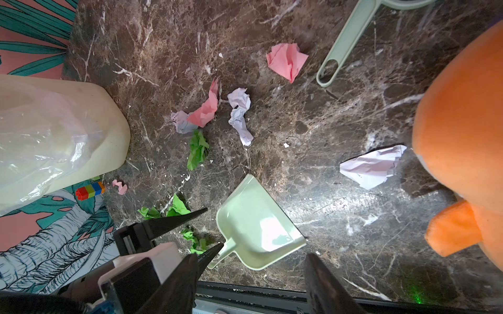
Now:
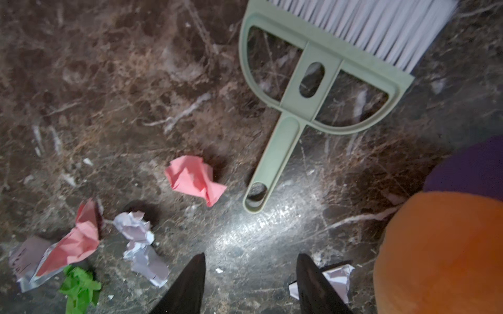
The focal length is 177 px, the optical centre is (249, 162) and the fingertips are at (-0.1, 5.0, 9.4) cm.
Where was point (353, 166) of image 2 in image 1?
[422, 42]
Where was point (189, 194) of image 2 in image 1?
[277, 73]
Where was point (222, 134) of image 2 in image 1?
[311, 24]
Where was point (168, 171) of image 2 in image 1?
[268, 55]
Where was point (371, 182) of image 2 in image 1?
[439, 58]
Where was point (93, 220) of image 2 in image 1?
[216, 95]
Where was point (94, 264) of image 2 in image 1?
[207, 134]
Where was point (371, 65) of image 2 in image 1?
out of view
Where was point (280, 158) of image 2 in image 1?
[354, 37]
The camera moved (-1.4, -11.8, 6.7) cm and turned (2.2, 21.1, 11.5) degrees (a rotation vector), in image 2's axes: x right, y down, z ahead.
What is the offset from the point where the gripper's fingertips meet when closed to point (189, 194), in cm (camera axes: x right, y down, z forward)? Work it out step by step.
Same point in image 1: (277, 73)
Lens distortion: small, but non-square pixels can throw off triangulation
Depth by eye ≈ 15.1 cm
Right of the camera ≈ -5.2 cm
Down from the camera ≈ 2.5 cm
From the fingertips = (right, down, depth) - fingertips = (-5.2, 2.5, 15.1) - (-0.1, 5.0, 9.4) = (-5.1, -2.5, 5.7) cm
Between the fingers? no
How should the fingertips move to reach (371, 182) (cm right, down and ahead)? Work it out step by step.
Same point in image 1: (439, 58)
Lens distortion: small
Corrected for the turn = (439, 58) rotated by (-2.2, -21.1, -11.5) degrees = (317, 68)
Parallax in y = 68 - 182 = -114 px
Pixels from centre = 68 - 162 = -94 px
Depth = (focal length · move down - pixels from centre · move ahead) / parallax = (177 · (-11.8) - (-94) · 6.7) / (-114) = (-2088.6 - (-629.8)) / (-114) = -1458.8 / (-114) = 12.8 cm
Right of the camera = (x - centre x) · depth / focal length = (371 - 249) · 12.8 / 177 = 8.8 cm
Down from the camera = (y - centre y) · depth / focal length = (182 - 162) · 12.8 / 177 = 1.4 cm
From the fingertips = (right, down, depth) - fingertips = (8.8, 1.4, 12.8) - (-0.1, 5.0, 9.4) = (8.9, -3.6, 3.4) cm
Between the fingers? no
